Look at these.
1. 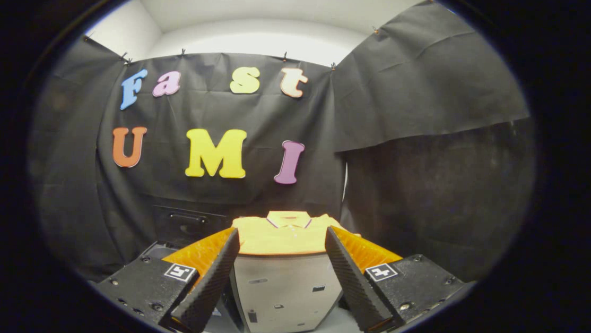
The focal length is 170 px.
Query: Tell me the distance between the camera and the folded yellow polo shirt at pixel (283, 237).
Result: 478 millimeters.
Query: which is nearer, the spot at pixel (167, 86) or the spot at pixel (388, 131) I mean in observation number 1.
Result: The spot at pixel (388, 131).
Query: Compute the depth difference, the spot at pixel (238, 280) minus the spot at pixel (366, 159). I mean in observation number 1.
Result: -497 millimeters.
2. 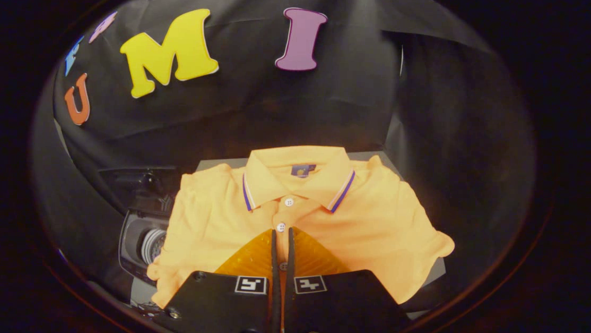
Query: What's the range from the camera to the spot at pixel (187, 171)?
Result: 709 millimeters.
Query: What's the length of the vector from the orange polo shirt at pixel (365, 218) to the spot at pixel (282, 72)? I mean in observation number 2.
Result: 533 millimeters.
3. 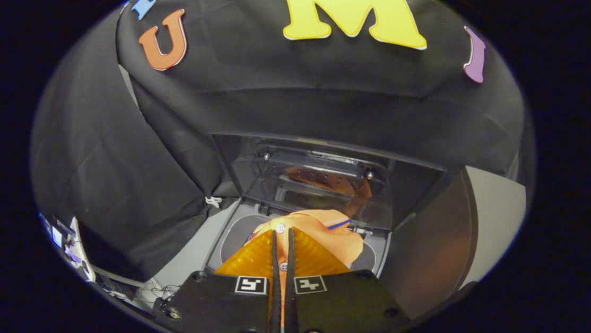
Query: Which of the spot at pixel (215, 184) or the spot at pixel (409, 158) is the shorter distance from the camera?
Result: The spot at pixel (409, 158).
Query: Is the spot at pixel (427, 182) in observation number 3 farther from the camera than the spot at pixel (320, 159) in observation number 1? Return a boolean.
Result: False
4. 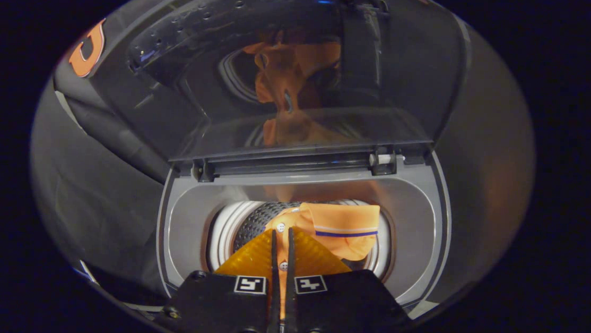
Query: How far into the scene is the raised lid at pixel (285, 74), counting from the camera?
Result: 104 millimeters.
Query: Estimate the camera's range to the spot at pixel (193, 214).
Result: 214 millimeters.
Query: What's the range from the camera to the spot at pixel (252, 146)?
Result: 176 millimeters.
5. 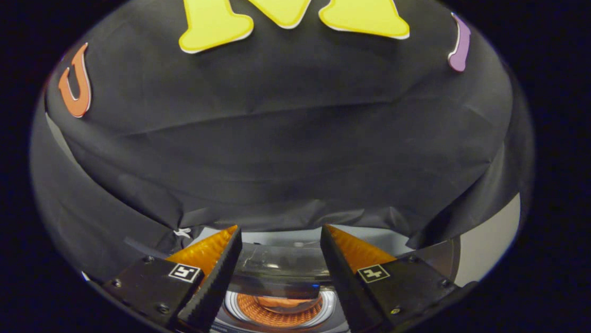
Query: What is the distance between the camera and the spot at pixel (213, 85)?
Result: 258 millimeters.
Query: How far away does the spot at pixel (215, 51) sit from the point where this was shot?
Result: 196 millimeters.
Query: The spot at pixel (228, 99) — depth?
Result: 290 millimeters.
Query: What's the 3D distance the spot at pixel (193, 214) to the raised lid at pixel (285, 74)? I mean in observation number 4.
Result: 241 millimeters.
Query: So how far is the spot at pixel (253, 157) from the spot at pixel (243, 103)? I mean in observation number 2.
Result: 380 millimeters.
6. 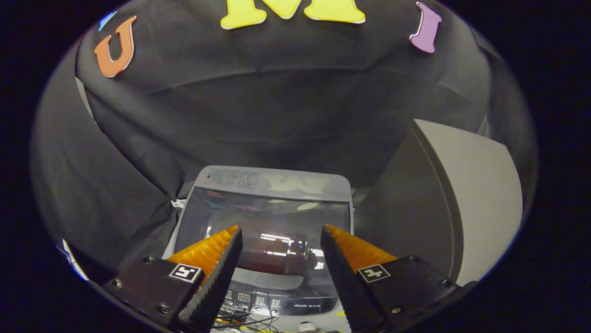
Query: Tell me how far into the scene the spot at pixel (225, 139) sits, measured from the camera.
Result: 414 millimeters.
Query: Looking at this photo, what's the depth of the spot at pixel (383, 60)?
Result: 212 millimeters.
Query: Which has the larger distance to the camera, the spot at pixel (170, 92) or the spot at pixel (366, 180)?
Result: The spot at pixel (366, 180).
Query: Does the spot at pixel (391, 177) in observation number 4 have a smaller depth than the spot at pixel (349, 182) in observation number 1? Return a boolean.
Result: True
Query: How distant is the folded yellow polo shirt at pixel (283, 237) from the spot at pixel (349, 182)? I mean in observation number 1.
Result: 646 millimeters.
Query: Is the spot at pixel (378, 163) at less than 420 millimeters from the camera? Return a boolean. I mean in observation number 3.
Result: True
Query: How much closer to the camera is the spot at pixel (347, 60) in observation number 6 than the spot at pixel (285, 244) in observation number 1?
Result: 208 millimeters.
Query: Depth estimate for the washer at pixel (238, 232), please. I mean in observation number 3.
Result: 365 millimeters.
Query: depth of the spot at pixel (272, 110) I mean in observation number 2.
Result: 587 millimeters.
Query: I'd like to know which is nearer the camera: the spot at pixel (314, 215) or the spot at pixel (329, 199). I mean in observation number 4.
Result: The spot at pixel (314, 215).
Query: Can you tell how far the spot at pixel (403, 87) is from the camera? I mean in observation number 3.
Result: 361 millimeters.
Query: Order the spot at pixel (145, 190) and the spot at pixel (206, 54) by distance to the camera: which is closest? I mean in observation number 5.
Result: The spot at pixel (206, 54).
